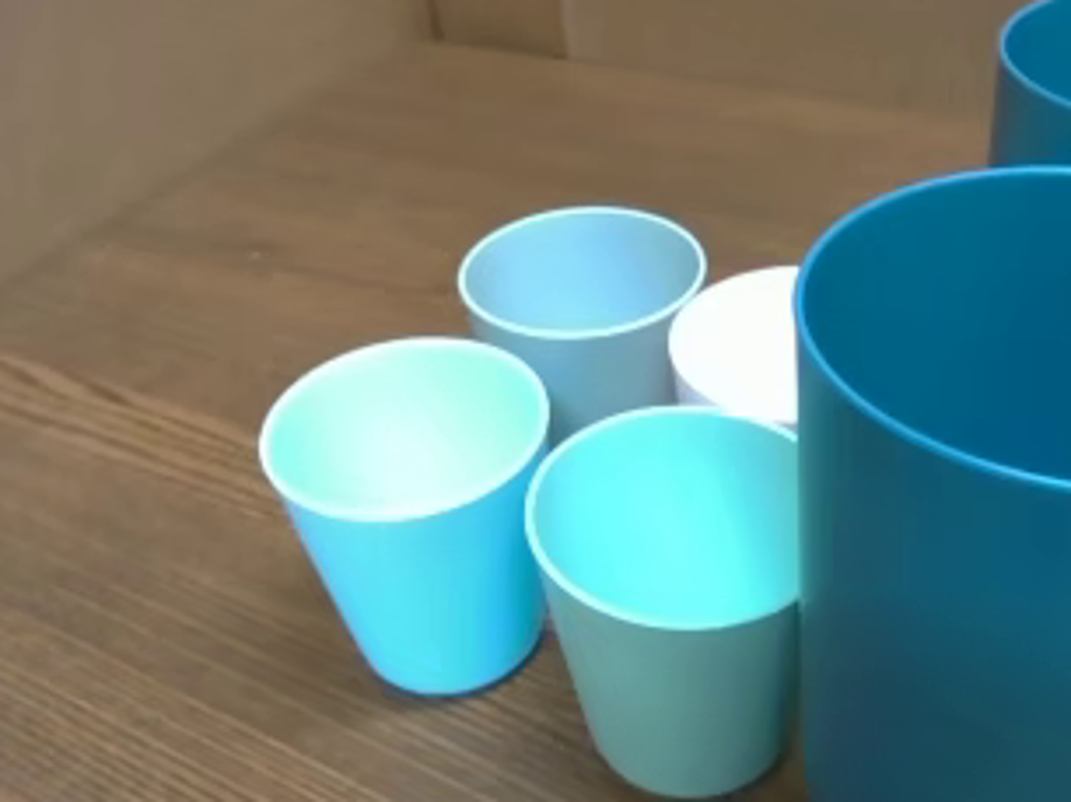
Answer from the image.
Query: What's the light blue cup at 404,436's width, in cm?
Result: 5.8
Query: Give the depth of the pale blue cup at 582,278 relative to the camera. Use cm.
Result: 38.7
Query: length the light blue cup at 404,436 please
Use cm.
Result: 10.0
Query: What distance separates the light blue cup at 404,436 from the camera, in cm?
Result: 33.7
